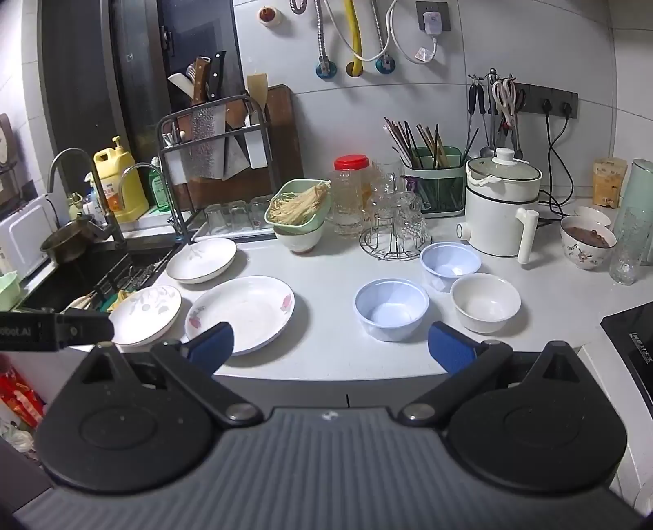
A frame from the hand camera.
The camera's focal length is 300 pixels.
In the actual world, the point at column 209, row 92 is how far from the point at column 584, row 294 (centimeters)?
91.5 centimeters.
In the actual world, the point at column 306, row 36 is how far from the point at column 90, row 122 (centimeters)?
98.1 centimeters.
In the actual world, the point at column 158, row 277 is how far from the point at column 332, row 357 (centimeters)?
52.2 centimeters.
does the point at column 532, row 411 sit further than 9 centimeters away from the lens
No.
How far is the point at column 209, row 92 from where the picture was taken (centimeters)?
59.0 centimeters.
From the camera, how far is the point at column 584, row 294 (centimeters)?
43.2 centimeters.
